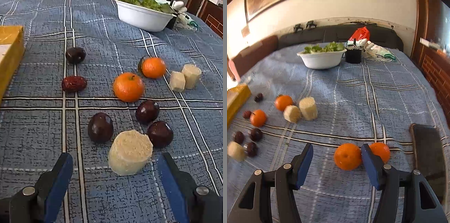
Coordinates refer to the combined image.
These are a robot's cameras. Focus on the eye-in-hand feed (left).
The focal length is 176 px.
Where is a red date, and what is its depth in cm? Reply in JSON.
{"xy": [74, 83], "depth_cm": 19.9}
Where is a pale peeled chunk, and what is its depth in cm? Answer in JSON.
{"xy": [130, 151], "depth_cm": 13.9}
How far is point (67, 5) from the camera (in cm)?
42.2
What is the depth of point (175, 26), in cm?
48.5
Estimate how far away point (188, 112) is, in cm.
23.1
